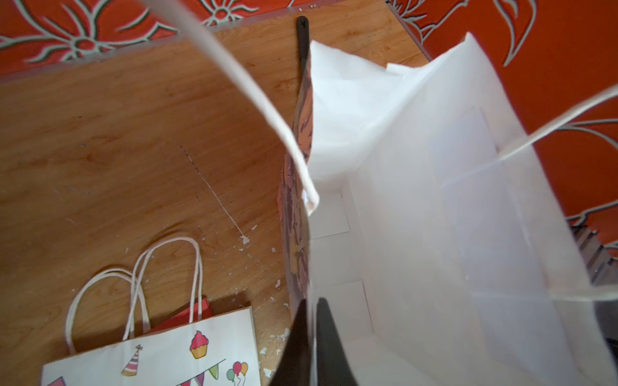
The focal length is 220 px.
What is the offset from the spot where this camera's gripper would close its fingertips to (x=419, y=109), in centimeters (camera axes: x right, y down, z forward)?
(7.9, -10.4, 6.5)

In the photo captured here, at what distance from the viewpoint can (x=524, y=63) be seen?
0.446 m

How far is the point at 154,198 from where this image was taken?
0.310m

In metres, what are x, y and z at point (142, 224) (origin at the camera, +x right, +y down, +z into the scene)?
(-0.235, 0.049, 0.297)

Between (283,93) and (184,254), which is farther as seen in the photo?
(283,93)

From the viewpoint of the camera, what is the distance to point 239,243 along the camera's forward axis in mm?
316

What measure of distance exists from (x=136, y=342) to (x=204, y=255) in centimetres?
10.7

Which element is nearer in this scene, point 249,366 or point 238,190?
point 249,366

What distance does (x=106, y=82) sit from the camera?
0.348 metres

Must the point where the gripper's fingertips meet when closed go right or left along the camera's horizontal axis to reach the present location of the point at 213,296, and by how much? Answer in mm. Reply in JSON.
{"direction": "left", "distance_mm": 134}

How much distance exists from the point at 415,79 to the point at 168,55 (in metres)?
0.435

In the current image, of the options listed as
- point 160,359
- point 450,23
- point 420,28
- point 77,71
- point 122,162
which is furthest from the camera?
point 420,28

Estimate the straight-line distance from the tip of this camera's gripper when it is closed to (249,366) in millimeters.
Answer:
239

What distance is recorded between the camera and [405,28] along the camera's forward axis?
544 millimetres

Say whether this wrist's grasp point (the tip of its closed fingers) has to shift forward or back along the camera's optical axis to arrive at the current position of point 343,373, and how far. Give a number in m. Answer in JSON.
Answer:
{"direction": "back", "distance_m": 0.037}

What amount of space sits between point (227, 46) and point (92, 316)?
0.439 m

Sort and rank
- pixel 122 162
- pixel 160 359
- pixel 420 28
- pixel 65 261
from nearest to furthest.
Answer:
1. pixel 160 359
2. pixel 65 261
3. pixel 122 162
4. pixel 420 28

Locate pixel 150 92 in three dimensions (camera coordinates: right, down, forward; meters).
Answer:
(-0.269, -0.146, 0.357)

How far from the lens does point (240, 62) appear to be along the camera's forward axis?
16.13 inches

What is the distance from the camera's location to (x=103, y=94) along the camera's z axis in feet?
1.118

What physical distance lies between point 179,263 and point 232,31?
1.351 ft

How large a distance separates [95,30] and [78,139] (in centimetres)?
16.8

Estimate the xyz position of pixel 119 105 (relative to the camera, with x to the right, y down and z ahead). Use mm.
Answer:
(-305, -120, 341)

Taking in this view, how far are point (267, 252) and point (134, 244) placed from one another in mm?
176

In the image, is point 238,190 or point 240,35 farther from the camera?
point 240,35

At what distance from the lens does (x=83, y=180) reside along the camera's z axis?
11.77 inches

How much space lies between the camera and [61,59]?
1.127 feet
